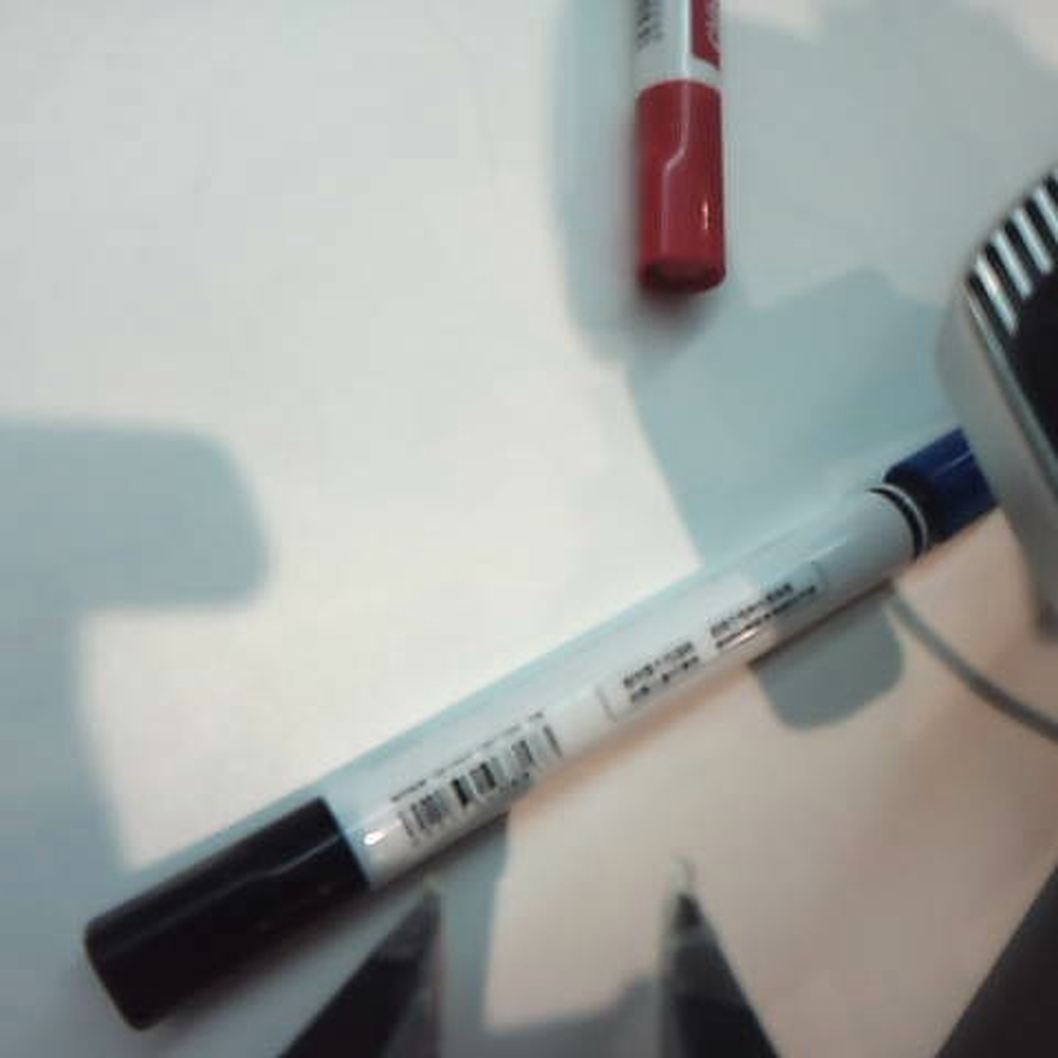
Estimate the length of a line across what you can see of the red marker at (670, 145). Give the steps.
Real size ~ 1.3 cm
Edge pixels: (639, 146), (719, 144)
Size in the image = sqrt((719 - 639)**2 + (146 - 144)**2) = 80 px
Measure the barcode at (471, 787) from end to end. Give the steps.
Real size ~ 2.4 cm
Edge pixels: (403, 827), (555, 738)
Size in the image = sqrt((555 - 403)**2 + (827 - 738)**2) = 176 px
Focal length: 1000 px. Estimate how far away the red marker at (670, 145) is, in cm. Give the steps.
Distance from the camera = focal length * real size / size in the image = 1000 * 1.3 / 80 = 16.2 cm
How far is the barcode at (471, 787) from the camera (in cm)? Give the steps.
Distance from the camera = focal length * real size / size in the image = 1000 * 2.4 / 176 = 13.6 cm
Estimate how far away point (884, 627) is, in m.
0.187
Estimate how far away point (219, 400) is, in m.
0.144
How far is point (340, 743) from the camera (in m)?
0.145
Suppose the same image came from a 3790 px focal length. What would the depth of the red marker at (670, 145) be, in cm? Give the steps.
Distance from the camera = focal length * real size / size in the image = 3790 * 1.3 / 80 = 61.6 cm
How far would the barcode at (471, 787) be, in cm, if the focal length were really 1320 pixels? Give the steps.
Distance from the camera = focal length * real size / size in the image = 1320 * 2.4 / 176 = 18.0 cm
